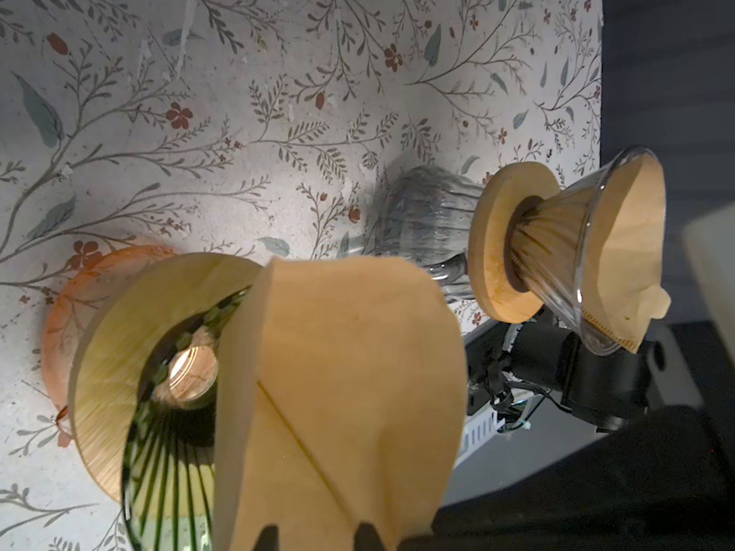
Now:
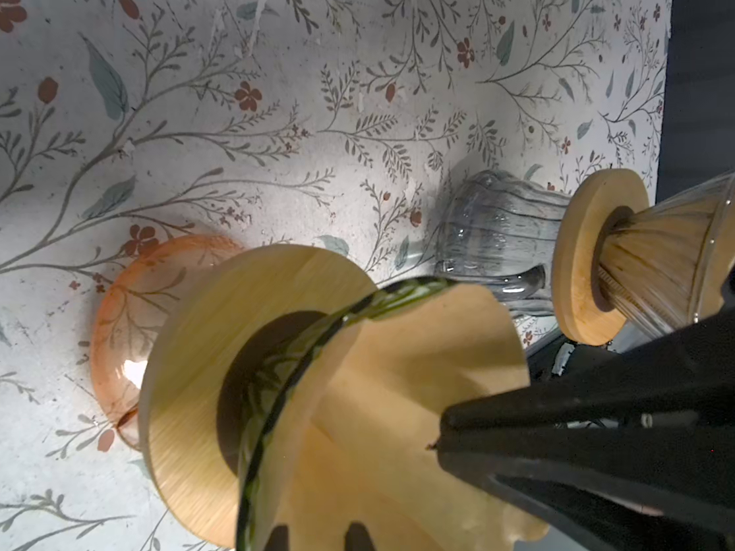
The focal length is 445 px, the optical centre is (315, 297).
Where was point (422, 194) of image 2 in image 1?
[359, 192]
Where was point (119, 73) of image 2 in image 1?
[53, 105]
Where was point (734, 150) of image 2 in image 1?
[670, 129]
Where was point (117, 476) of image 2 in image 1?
[78, 468]
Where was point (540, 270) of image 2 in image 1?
[461, 258]
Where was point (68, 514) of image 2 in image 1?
[34, 505]
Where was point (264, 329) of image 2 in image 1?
[179, 330]
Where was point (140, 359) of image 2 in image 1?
hidden
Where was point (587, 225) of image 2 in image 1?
[495, 216]
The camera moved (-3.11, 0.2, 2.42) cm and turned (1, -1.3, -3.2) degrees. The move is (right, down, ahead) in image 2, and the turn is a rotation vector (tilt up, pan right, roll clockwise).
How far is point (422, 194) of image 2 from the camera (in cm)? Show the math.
Same point in image 1: (359, 192)
Lens distortion: small
Without the rotation = (359, 192) rotated by (-1, 1.3, 3.2) degrees = (375, 203)
Disparity in x = 375 - 422 = -47 px
Pixels from centre = 375 - 315 = 60 px
Depth = (focal length · move right - pixels from centre · move ahead) / disparity = (445 · (-3.11) - 60 · 2.42) / (-47) = (-1383.95 - 145.2) / (-47) = -1529.15 / (-47) = 32.5 cm
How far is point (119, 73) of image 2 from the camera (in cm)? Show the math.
Same point in image 1: (53, 105)
Lens distortion: small, but non-square pixels can throw off triangulation
Estimated depth ≈ 19.3 cm
